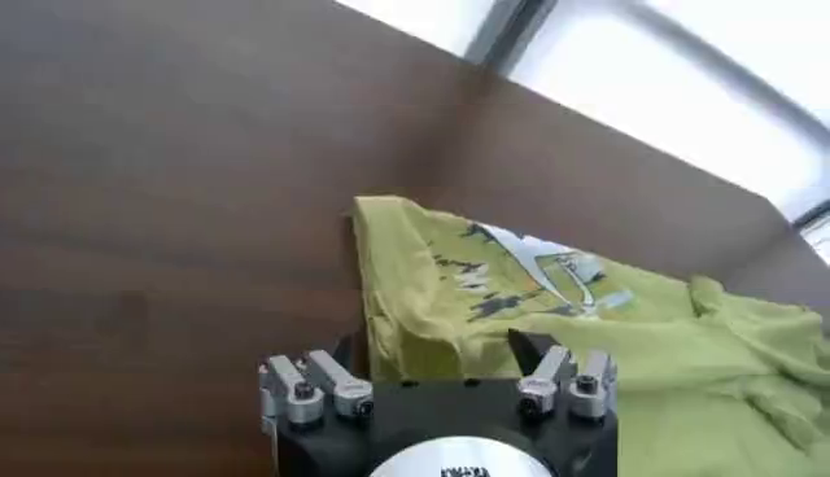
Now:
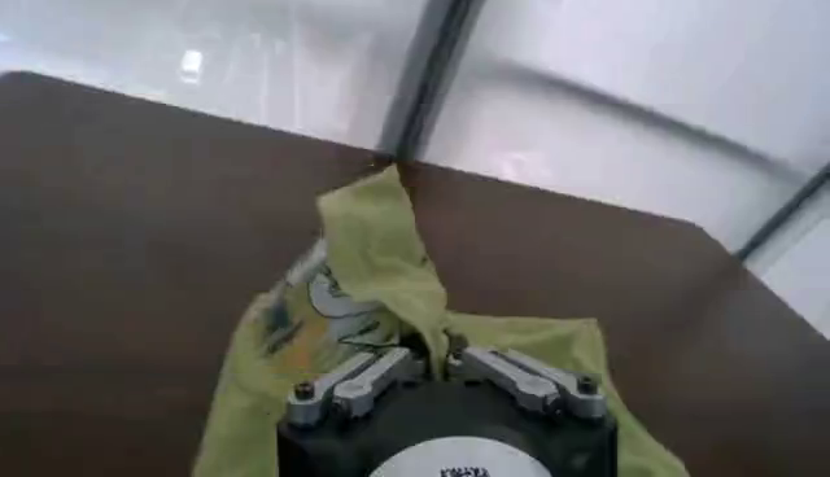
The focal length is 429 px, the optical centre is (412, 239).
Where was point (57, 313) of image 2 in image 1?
[152, 159]
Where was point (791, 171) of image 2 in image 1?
out of view
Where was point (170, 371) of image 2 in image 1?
[299, 253]
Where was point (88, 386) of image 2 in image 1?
[209, 258]
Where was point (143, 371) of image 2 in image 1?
[268, 249]
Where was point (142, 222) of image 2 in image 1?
[229, 63]
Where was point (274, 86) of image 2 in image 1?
out of view
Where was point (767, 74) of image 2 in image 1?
out of view
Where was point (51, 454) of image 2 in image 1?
[184, 335]
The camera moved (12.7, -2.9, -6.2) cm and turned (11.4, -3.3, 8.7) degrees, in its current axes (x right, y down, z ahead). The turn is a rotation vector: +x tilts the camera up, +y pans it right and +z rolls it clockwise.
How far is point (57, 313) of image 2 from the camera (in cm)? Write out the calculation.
Same point in image 1: (152, 159)
Lens distortion: small
Without the rotation = (152, 159) rotated by (-11.4, 3.3, -8.7) degrees = (184, 283)
Disparity in x = 184 - 57 = 127 px
Pixels from centre = 184 - 412 = -228 px
Depth = (focal length * move right - pixels from centre * move ahead) / disparity = (429 * 12.7 - (-228) * (-6.2)) / 127 = (5448.3 - 1413.6) / 127 = 4034.7 / 127 = 31.8 cm
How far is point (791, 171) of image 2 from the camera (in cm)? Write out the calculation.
Same point in image 1: out of view, so can't triangulate
Depth by eye: about 104.8 cm
